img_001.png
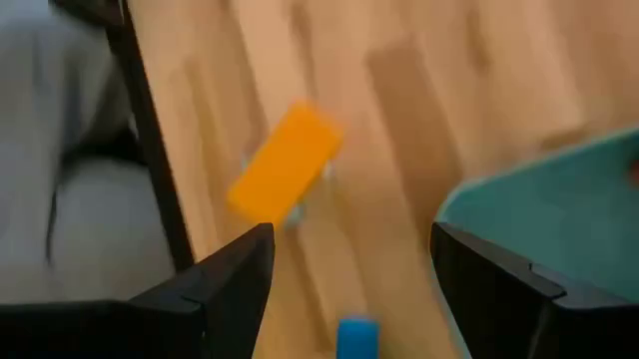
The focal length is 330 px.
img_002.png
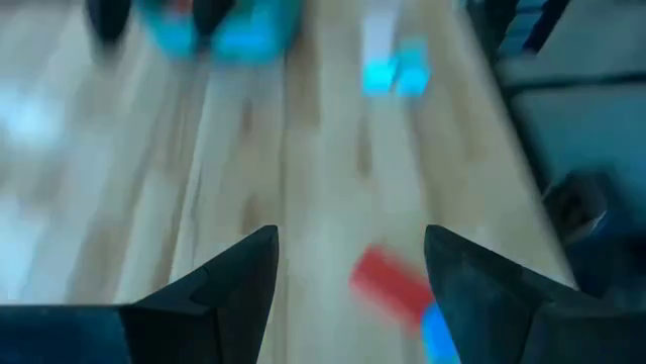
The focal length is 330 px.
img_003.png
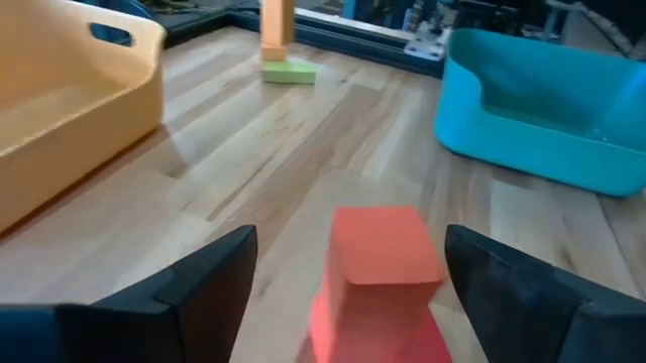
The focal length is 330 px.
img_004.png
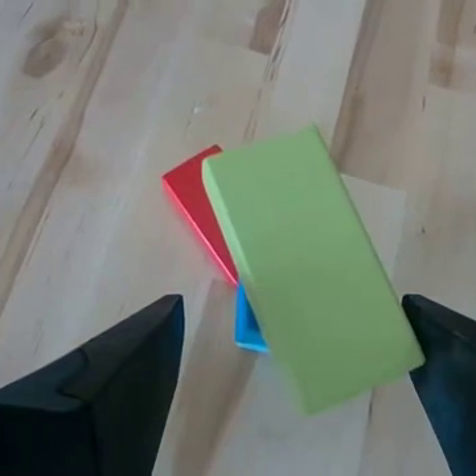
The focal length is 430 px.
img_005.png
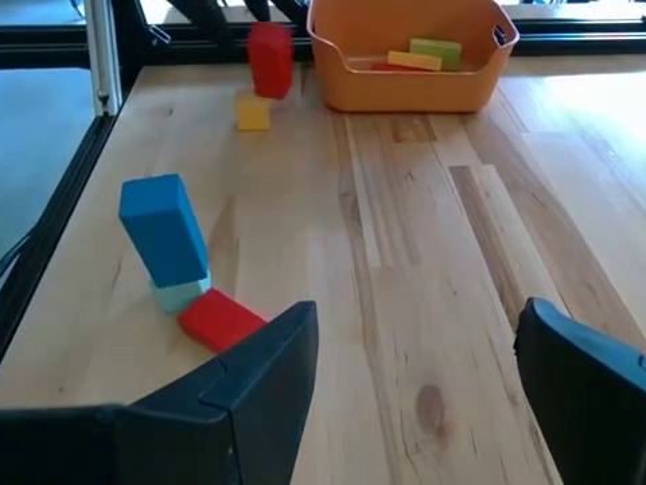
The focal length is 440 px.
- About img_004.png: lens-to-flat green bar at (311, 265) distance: 9 cm
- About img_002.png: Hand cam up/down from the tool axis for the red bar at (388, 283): Down
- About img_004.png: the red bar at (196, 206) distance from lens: 19 cm
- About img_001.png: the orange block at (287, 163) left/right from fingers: Left: 3 cm
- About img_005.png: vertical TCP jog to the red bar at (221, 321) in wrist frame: Down: 8 cm
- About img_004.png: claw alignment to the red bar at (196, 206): Left: 4 cm, up: 0 cm
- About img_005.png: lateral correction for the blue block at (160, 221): Left
